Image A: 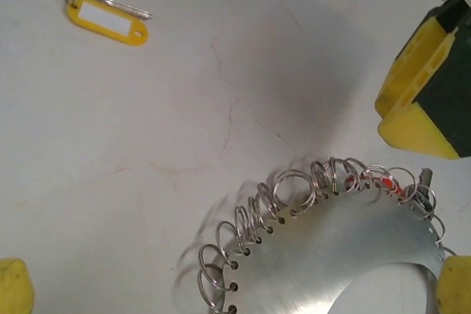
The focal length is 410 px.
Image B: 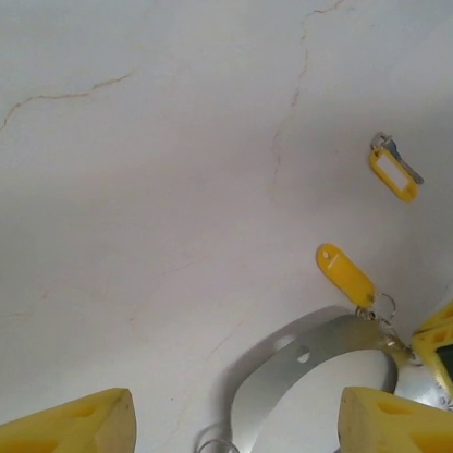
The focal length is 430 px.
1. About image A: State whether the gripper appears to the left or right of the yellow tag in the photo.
Right.
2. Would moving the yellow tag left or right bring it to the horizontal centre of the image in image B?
Left.
